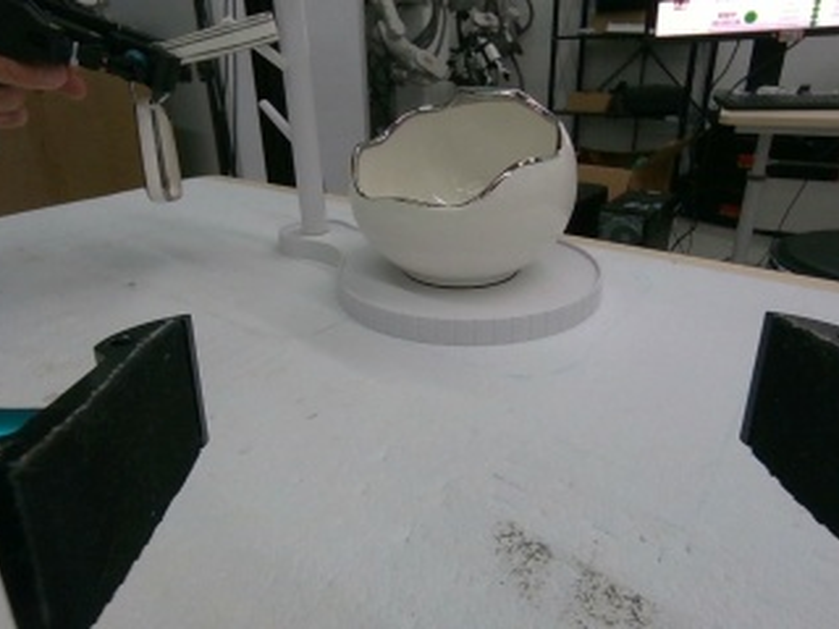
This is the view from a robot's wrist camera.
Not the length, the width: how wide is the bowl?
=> 0.124 meters
